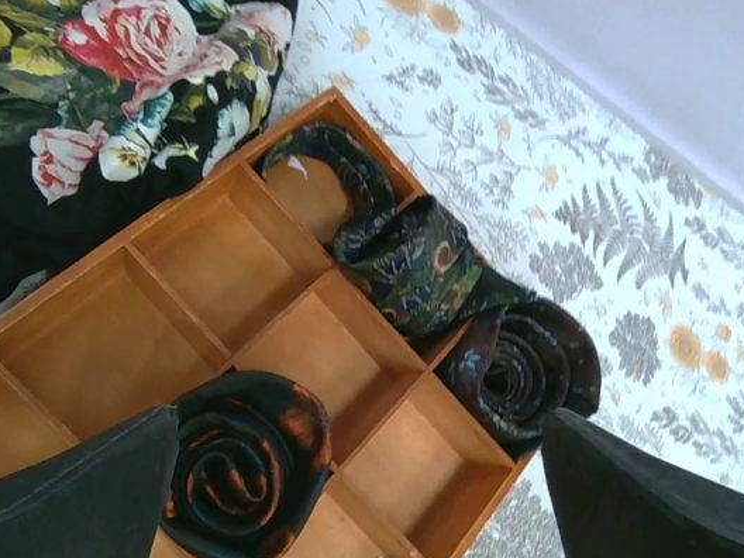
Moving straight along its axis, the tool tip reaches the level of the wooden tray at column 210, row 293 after 18.0 cm.
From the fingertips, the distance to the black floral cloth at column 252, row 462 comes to 17.4 cm.
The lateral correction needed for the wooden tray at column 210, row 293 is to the left.
